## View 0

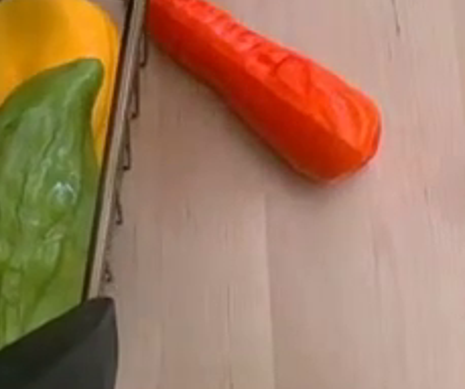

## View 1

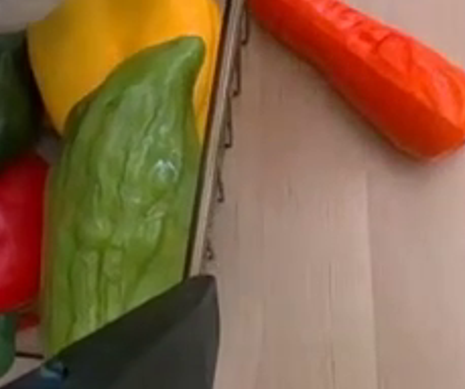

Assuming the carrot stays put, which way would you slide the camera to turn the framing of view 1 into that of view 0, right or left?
Right
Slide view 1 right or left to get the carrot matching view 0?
Left
